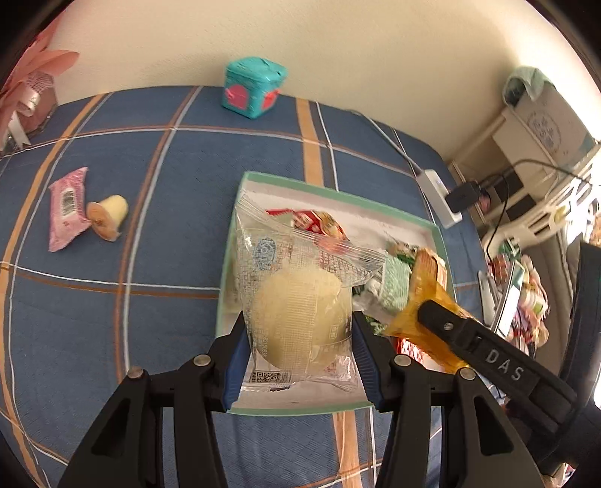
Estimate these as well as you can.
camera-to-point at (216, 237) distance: 22.5 cm
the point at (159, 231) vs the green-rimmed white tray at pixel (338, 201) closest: the point at (159, 231)
